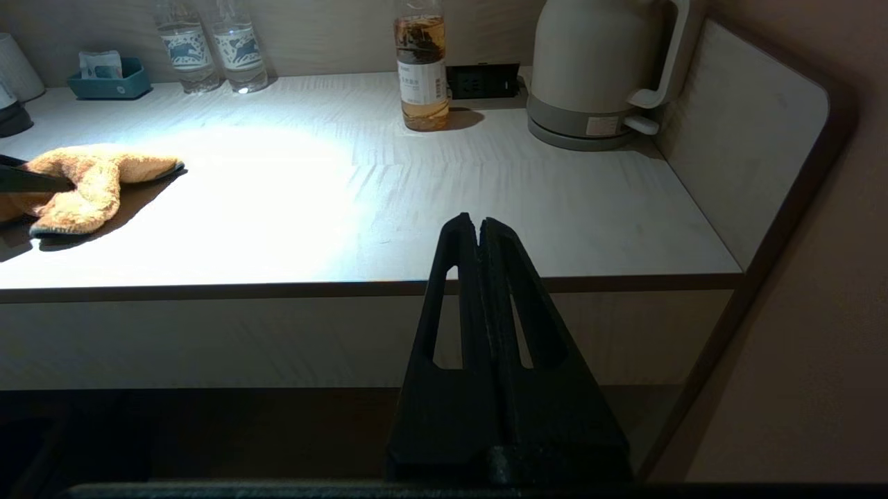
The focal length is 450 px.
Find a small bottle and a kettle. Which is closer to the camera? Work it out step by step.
Small bottle: at (232, 28), depth ≈ 68.4 cm
Kettle: at (599, 35), depth ≈ 46.3 cm
Compare the depths: 46.3 < 68.4
Closer: kettle
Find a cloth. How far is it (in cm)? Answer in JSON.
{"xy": [100, 167], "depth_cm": 45.5}
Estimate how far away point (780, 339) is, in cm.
39.0
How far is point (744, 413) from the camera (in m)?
0.44
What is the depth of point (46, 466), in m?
0.83
